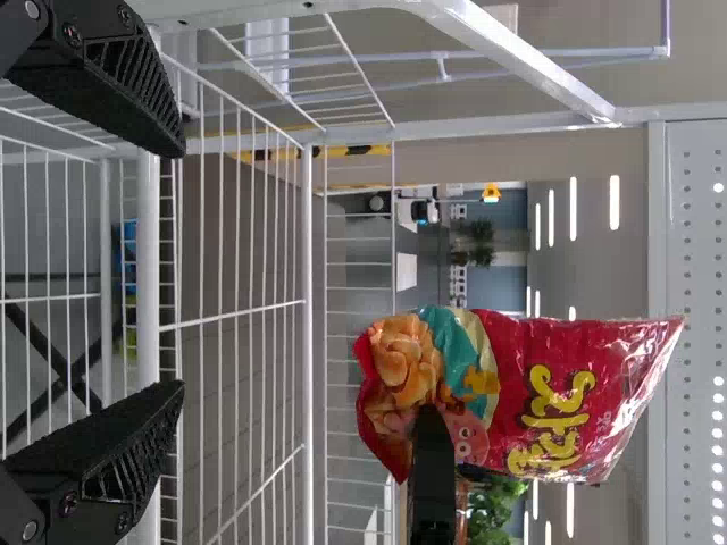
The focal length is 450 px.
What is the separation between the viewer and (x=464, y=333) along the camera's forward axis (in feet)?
1.029

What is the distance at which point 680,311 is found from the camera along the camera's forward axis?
1.348 feet

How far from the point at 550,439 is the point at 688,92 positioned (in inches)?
55.71

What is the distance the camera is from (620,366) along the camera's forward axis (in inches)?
11.19

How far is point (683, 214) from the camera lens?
1.345 ft

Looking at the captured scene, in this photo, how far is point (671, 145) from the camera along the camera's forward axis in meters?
0.412

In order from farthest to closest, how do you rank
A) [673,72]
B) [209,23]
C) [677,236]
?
[673,72], [677,236], [209,23]

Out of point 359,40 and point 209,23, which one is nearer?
point 209,23

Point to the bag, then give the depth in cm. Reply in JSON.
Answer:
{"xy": [534, 392], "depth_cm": 29.5}

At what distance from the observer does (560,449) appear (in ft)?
0.998

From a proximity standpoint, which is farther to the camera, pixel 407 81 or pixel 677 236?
pixel 407 81

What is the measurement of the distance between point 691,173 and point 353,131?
1.072 ft

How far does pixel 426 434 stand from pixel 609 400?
12.1 centimetres

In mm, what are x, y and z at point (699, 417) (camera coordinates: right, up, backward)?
(311, -138, -408)

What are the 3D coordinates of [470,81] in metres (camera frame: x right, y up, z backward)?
(0.349, 0.605, -1.435)

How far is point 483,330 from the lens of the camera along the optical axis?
12.32 inches

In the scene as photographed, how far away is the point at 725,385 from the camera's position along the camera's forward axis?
15.88 inches

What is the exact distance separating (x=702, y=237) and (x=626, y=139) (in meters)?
1.248
